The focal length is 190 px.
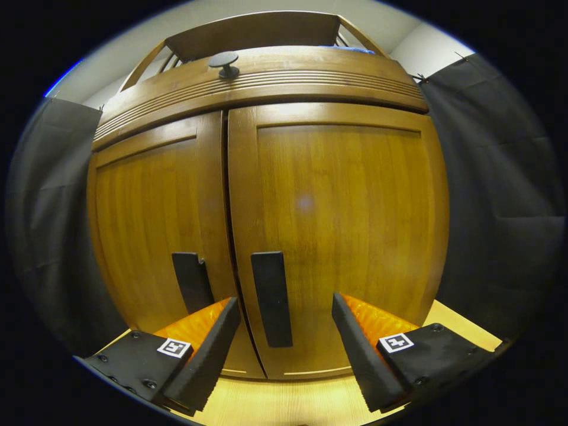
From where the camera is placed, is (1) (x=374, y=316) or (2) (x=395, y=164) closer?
(1) (x=374, y=316)

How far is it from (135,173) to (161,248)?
0.399 ft

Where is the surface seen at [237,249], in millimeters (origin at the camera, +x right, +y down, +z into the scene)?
(-51, 46, 201)

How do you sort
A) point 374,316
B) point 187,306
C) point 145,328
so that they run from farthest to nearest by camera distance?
point 145,328
point 187,306
point 374,316

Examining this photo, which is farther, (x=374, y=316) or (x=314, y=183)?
(x=314, y=183)

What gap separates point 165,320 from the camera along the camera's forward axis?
0.213m

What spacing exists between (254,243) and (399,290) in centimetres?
20.3

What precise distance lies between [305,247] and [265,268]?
51mm

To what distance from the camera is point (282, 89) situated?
0.602 ft

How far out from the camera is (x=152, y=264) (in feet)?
0.661

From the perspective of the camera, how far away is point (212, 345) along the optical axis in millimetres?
71

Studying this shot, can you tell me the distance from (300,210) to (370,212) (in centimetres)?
7.8

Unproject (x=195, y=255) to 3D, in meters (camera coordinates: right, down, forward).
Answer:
(-0.086, 0.047, 0.166)

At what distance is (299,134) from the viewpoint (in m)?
0.188

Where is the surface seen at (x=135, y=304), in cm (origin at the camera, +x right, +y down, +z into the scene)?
(-25.6, 17.7, 21.1)

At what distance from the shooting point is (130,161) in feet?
0.625

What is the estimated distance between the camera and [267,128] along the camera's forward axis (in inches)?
7.41

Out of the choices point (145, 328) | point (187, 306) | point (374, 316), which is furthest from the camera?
point (145, 328)

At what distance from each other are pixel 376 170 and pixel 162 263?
0.292 meters

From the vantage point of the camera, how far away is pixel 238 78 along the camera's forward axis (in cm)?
18.6

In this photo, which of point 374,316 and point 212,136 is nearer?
point 374,316

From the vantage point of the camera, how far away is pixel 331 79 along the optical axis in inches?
7.23

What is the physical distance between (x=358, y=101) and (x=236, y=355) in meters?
0.463
